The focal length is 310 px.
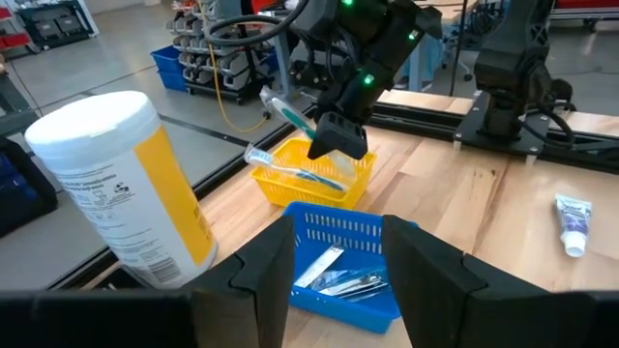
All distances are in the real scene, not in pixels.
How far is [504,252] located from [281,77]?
116.47 inches

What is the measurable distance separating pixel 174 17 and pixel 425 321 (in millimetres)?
3827

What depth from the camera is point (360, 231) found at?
14.31 inches

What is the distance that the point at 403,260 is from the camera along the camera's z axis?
0.09 meters

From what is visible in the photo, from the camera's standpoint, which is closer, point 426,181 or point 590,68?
point 426,181

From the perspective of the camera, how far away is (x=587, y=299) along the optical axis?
3.5cm

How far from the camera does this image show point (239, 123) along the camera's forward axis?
2.81 m

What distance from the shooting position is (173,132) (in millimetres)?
2826

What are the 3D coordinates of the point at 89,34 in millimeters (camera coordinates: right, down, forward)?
(-3554, -2282, 4949)

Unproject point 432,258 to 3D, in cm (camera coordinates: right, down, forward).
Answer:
(2.8, 1.9, 7.2)

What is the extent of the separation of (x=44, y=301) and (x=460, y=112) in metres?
0.67

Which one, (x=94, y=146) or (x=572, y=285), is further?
(x=572, y=285)

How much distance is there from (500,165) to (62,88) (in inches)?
185.27

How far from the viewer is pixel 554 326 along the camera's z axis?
3.9 cm

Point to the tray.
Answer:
(331, 193)

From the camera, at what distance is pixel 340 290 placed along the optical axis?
12.95 inches

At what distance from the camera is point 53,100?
3.43 metres

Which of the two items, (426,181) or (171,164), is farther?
(426,181)
